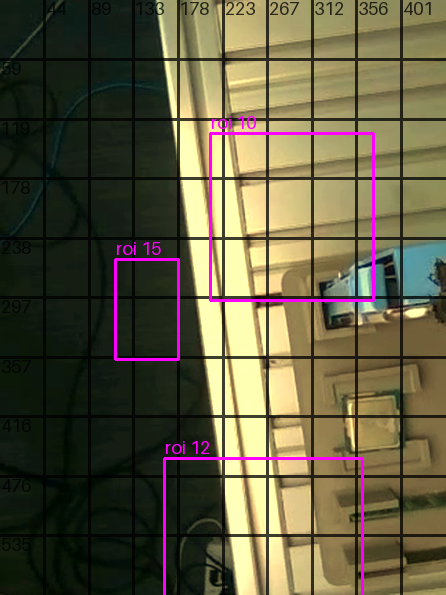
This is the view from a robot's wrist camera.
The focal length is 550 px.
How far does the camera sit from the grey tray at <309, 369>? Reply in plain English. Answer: Roughly 34.2 cm from the viewpoint.
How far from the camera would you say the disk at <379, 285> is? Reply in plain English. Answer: Roughly 19.1 cm.
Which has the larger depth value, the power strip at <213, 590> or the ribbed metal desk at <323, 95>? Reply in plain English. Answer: the power strip
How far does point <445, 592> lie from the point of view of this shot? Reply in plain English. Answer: 33.2 cm, roughly.
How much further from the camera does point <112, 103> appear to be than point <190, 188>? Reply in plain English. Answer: Approximately 86.2 cm.
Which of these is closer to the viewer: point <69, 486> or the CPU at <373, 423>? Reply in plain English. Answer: That's the CPU at <373, 423>.
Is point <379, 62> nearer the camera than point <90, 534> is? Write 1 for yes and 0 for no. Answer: 1
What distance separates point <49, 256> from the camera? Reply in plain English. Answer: Close to 120.6 cm.
